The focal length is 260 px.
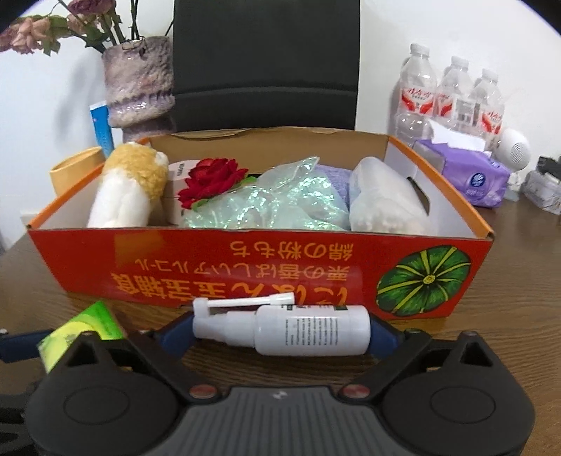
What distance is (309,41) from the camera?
0.24 meters

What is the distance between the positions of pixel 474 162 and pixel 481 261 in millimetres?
234

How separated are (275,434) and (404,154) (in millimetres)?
282

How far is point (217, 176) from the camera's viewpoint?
191 mm

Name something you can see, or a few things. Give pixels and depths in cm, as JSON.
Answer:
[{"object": "bottle", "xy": [281, 326], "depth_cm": 11.8}]

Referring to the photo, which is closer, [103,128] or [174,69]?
[174,69]

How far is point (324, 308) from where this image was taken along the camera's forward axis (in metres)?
0.13

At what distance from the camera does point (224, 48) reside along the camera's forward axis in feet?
0.84

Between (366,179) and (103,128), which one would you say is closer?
(366,179)

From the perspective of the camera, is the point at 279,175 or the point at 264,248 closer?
the point at 264,248

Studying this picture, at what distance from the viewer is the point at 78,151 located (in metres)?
0.50

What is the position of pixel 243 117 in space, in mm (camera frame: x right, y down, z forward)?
(-50, -181, 312)

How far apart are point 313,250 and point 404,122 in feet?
1.16

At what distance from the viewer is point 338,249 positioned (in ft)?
0.40

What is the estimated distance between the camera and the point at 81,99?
0.41 m

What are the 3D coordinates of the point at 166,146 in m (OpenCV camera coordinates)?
(-0.156, -0.146, 0.310)

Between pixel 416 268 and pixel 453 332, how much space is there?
0.234 ft

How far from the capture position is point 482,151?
288 millimetres
